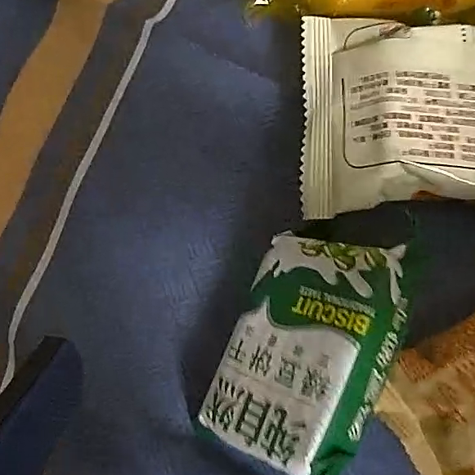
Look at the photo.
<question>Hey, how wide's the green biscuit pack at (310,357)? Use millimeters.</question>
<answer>42mm.</answer>
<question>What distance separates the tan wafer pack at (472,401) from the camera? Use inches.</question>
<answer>4.5in.</answer>
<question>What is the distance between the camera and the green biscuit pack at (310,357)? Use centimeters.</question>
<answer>11.7cm.</answer>
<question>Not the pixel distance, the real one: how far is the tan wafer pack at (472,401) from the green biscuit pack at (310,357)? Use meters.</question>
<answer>0.044m.</answer>
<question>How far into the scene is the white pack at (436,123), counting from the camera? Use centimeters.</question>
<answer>13.1cm.</answer>
